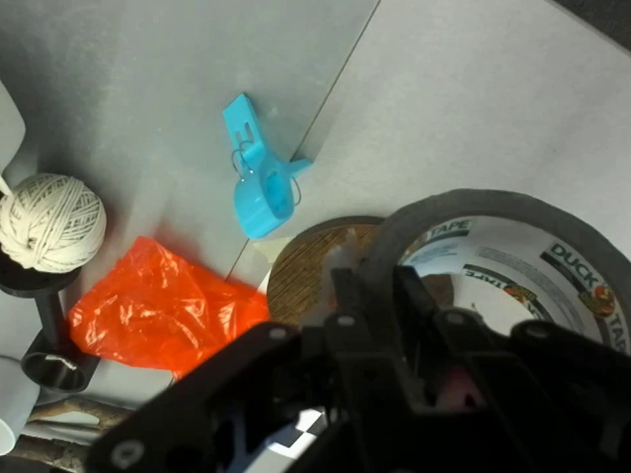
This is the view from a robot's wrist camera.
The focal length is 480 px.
The thick dull-grey tape roll near (545, 276) is at a depth of 19 cm.
Between the point at (195, 242) and the point at (492, 279), the one more in the foreground is the point at (492, 279).
Measured from the camera, the point at (445, 389) is 12 cm away.
Relative to the camera, the point at (313, 286) sits at a depth of 45 cm.
From the lens, the point at (412, 113) is about 36 cm away.
Seen from the camera, the point at (334, 431) lies at a depth of 9 cm.
The point at (546, 62) sits 34 cm from the camera.
